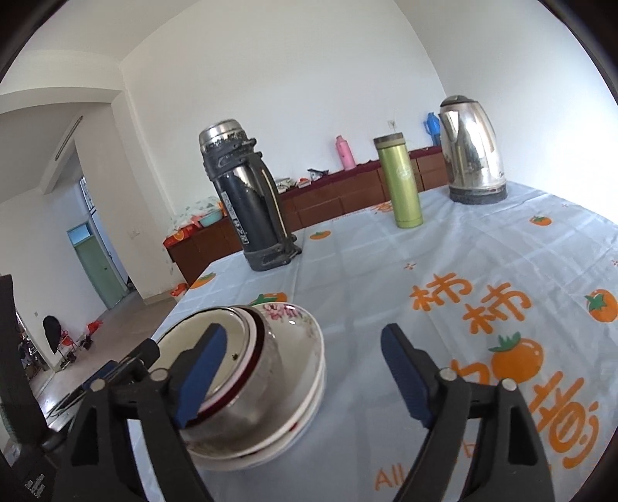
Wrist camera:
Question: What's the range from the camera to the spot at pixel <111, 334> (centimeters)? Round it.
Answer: 288 centimeters

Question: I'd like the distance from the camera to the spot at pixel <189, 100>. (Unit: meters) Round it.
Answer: 2.07 meters

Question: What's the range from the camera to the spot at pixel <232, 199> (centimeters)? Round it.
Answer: 45 centimeters

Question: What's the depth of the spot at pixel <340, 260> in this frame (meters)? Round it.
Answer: 0.42 meters

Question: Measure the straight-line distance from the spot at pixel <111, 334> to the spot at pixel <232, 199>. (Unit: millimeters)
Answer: 4101 millimeters

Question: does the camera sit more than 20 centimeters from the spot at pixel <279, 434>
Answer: no

